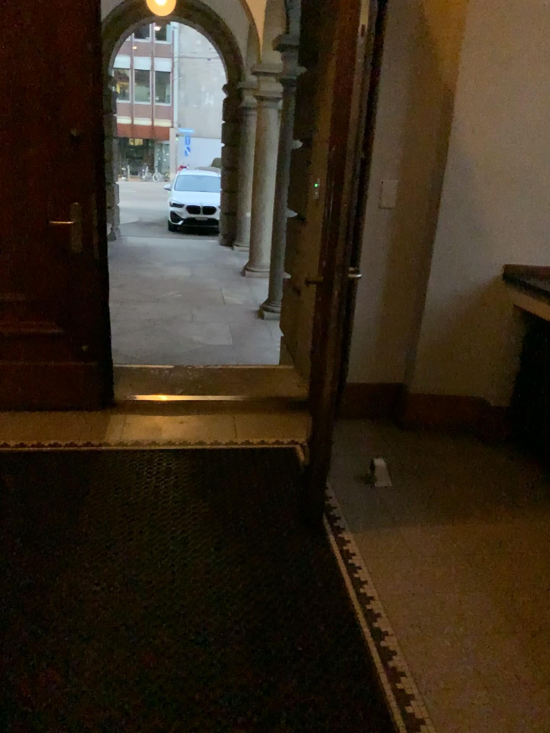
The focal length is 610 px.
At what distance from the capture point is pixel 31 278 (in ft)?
10.4

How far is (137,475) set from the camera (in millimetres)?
2785

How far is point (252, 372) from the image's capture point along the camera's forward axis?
3980 mm

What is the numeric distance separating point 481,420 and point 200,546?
5.88 ft

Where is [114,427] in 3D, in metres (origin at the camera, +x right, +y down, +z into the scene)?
(-0.85, 0.36, 3.23)

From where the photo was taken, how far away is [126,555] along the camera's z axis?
222 cm

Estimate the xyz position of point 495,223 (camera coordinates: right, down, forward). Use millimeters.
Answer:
(1125, -686, 3072)

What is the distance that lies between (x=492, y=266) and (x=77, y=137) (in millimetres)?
2181

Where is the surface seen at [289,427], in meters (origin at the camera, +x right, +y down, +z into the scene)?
(0.09, 0.38, 3.35)

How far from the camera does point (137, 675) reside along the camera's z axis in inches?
67.9

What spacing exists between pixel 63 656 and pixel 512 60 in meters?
3.05

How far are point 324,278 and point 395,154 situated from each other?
1.20 metres

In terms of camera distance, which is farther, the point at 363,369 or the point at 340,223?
the point at 363,369

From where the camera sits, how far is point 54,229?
3.06 m

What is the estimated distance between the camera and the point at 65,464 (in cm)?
284

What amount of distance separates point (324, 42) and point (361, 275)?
133cm

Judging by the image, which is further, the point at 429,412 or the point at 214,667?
the point at 429,412

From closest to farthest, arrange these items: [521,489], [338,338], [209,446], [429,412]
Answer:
[338,338] < [521,489] < [209,446] < [429,412]

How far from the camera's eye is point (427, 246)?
326 centimetres

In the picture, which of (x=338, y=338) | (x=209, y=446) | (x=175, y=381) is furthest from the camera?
(x=175, y=381)

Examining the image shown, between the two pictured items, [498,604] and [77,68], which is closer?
[498,604]

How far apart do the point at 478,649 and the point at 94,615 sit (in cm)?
121

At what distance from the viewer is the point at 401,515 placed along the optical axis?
257cm
